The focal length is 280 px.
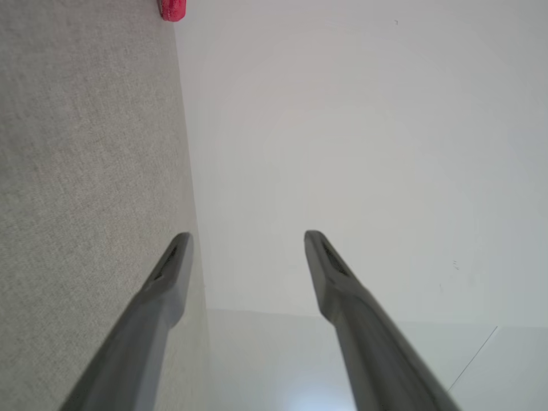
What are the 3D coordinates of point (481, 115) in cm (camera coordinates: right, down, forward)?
(33.6, -14.6, 47.8)

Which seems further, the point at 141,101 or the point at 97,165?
the point at 141,101

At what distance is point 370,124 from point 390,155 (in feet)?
0.265

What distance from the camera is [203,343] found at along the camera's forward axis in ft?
1.583

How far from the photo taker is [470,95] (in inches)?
18.25

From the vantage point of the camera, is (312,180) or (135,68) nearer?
(135,68)

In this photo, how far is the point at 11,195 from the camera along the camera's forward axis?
120 mm

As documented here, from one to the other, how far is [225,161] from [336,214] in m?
0.233

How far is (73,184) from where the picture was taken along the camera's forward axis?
0.519 ft

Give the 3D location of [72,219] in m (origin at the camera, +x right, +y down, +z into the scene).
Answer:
(-0.121, 0.008, 0.158)

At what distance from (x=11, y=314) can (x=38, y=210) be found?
0.172 feet

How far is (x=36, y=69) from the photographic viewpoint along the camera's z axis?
132mm

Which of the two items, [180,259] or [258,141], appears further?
[258,141]

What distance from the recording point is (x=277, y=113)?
453 millimetres

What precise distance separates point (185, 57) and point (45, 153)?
0.383m

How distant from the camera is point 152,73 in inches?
10.43

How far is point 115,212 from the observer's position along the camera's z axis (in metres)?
0.200
